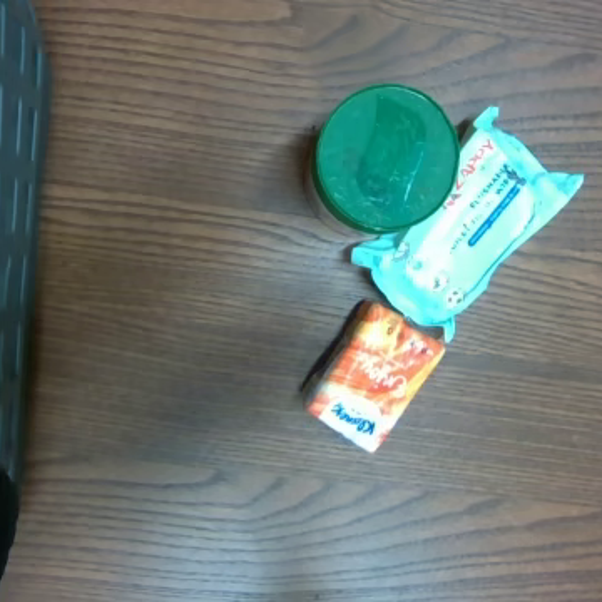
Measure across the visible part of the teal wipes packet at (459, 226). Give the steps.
Physical span ~ 11.7 cm
Edge pixels: (393, 305), (526, 148)
Apparent span = sqrt((526 - 393)**2 + (305 - 148)**2) = 206 px
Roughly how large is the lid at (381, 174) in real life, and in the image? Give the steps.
Physical span ~ 6.4 cm
Edge pixels: (363, 229), (410, 89)
Apparent span = sqrt((410 - 363)**2 + (229 - 89)**2) = 148 px
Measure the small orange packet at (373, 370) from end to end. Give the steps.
Physical span ~ 7.3 cm
Edge pixels: (333, 429), (406, 323)
Apparent span = sqrt((406 - 333)**2 + (429 - 323)**2) = 129 px
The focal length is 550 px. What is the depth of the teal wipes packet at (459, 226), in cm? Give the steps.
Distance = focal length * physical span / apparent span = 550 * 11.7 / 206 = 31.2 cm
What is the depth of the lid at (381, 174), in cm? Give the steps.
Distance = focal length * physical span / apparent span = 550 * 6.4 / 148 = 23.8 cm
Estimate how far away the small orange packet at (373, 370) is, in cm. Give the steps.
Distance = focal length * physical span / apparent span = 550 * 7.3 / 129 = 31.1 cm
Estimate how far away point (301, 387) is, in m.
0.337
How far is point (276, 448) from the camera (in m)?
0.339
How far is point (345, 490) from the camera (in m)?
0.344
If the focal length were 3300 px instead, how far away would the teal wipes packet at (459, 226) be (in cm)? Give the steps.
Distance = focal length * physical span / apparent span = 3300 * 11.7 / 206 = 187.4 cm
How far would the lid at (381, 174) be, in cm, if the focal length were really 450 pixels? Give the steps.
Distance = focal length * physical span / apparent span = 450 * 6.4 / 148 = 19.5 cm
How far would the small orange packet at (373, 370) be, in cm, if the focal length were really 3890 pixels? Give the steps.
Distance = focal length * physical span / apparent span = 3890 * 7.3 / 129 = 220.1 cm
